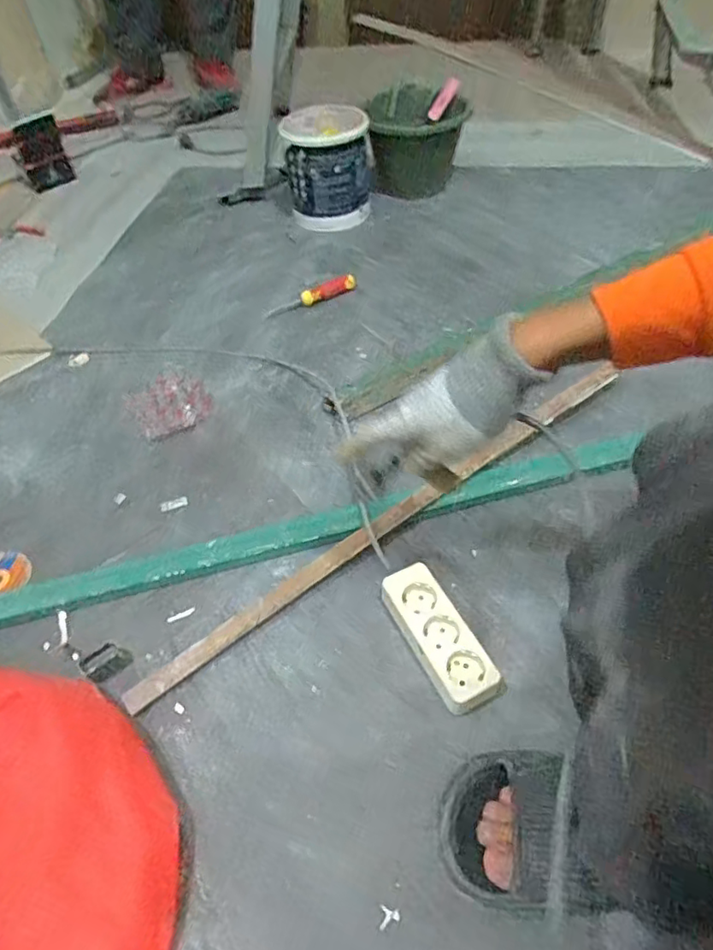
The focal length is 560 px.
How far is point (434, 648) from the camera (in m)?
0.581
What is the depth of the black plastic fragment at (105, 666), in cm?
61.1
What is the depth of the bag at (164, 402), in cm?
89.4
